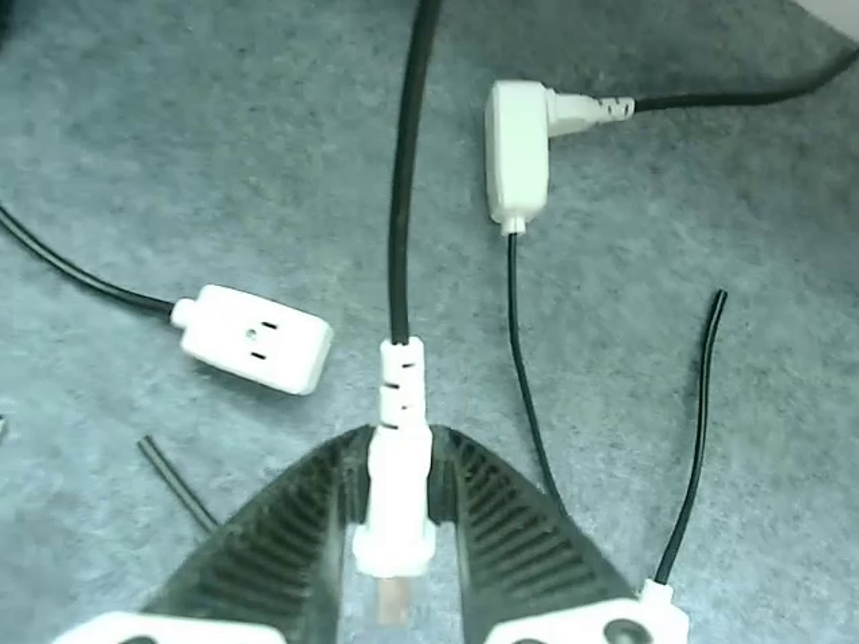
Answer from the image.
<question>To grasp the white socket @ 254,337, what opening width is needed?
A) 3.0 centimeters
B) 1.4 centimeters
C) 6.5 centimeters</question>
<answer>A</answer>
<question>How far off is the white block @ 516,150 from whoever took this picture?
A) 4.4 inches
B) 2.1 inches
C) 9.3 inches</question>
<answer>C</answer>
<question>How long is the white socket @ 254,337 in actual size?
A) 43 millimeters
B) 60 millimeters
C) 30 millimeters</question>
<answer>B</answer>
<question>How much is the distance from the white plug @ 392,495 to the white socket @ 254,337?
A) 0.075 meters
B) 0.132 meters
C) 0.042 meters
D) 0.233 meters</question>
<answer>B</answer>
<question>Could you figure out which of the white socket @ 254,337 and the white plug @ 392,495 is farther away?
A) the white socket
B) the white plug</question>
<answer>A</answer>
